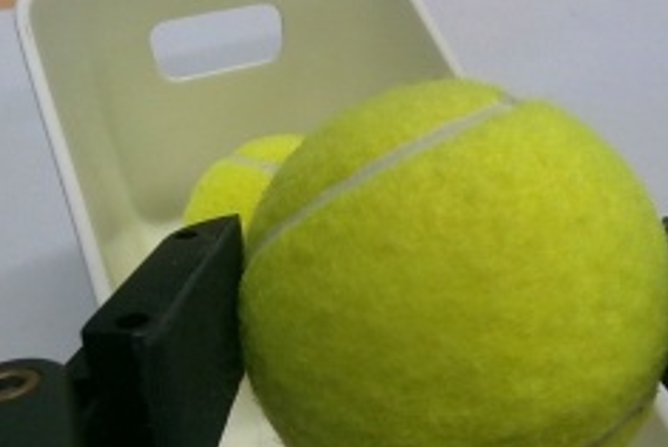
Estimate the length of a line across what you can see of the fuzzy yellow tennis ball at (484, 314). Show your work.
True size ≈ 6.5 cm
Endpoints: (249, 242), (660, 368)
Size in pixels = √((660 - 249)² + (368 - 242)²) = 430 px
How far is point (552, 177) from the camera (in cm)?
8.1
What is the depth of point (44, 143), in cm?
24.8
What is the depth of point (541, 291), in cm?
7.9
